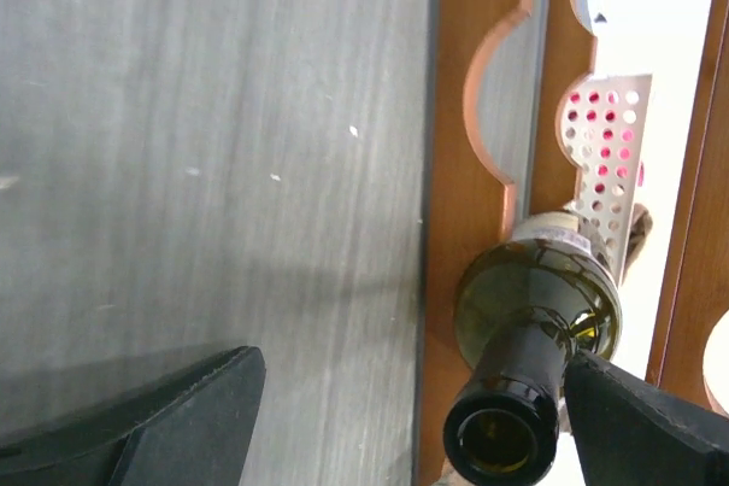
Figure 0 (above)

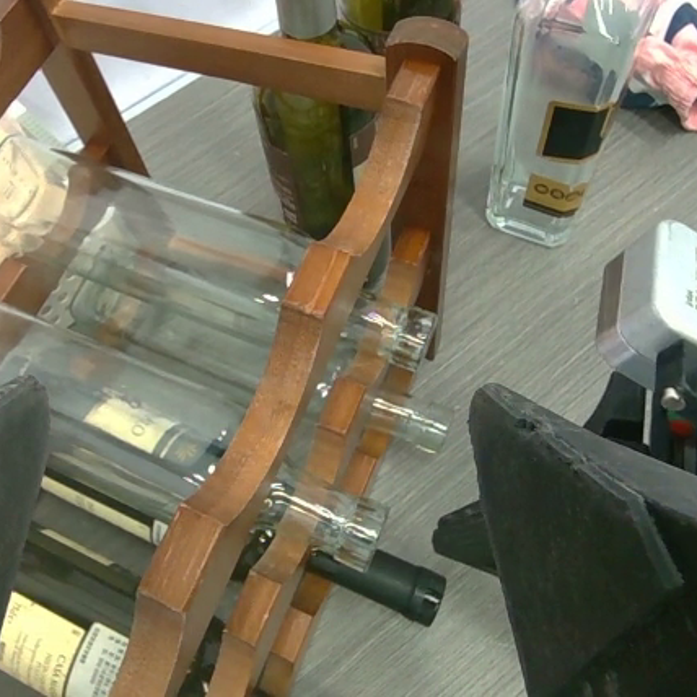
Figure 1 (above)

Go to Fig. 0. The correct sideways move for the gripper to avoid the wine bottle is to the left.
